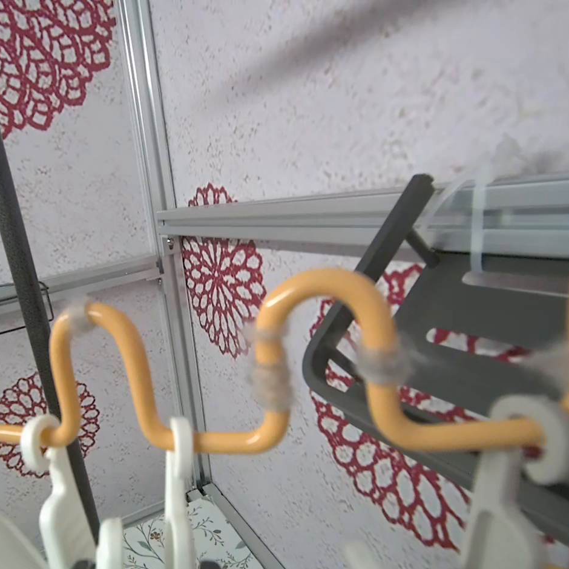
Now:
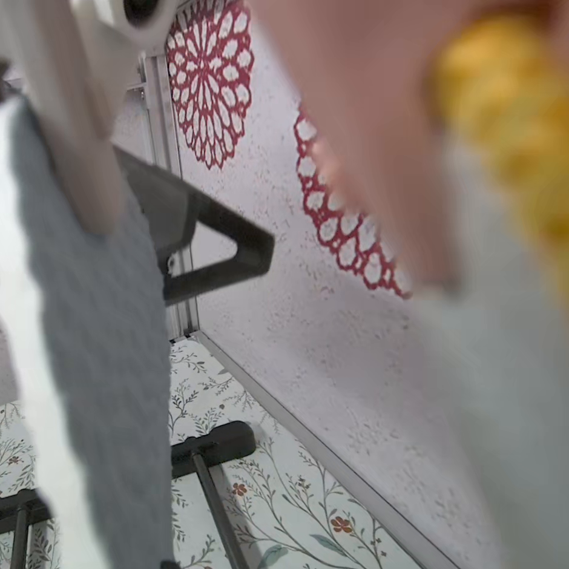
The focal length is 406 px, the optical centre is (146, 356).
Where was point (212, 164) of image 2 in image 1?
[225, 351]
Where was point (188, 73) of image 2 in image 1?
[203, 274]
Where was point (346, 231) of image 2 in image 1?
[362, 463]
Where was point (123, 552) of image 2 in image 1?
moved
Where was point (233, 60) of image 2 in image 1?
[247, 285]
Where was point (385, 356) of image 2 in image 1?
out of view
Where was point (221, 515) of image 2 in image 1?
out of view
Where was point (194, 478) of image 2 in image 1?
out of view
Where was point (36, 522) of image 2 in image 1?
out of view
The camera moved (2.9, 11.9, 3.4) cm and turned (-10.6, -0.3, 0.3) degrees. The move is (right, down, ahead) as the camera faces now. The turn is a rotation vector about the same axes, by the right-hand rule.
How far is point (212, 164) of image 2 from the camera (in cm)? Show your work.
Same point in image 1: (225, 351)
Lens distortion: small, but non-square pixels can throw off triangulation
Estimated depth ≈ 51.9 cm
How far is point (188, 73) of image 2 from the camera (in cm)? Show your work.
Same point in image 1: (203, 274)
Lens distortion: small, but non-square pixels can throw off triangulation
Estimated depth ≈ 50.3 cm
